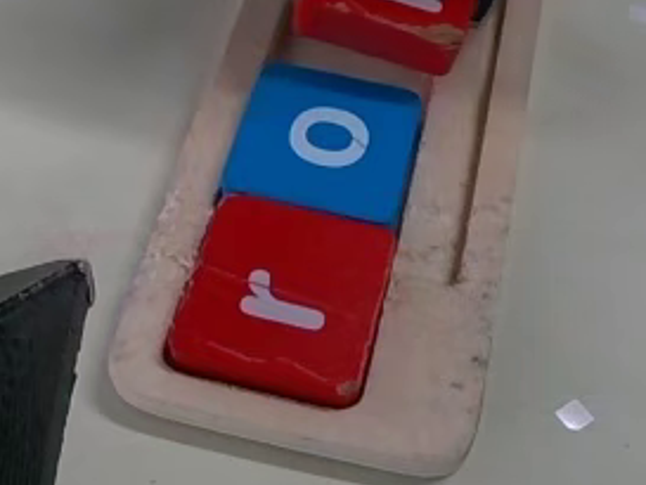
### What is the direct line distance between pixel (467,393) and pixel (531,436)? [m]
Just about 0.012 m.

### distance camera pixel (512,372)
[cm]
Maybe 15.2 cm.

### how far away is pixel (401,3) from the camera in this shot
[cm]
About 17.4 cm.

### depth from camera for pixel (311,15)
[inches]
The depth is 7.0 in.

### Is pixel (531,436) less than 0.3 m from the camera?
yes

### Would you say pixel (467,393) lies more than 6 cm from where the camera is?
yes

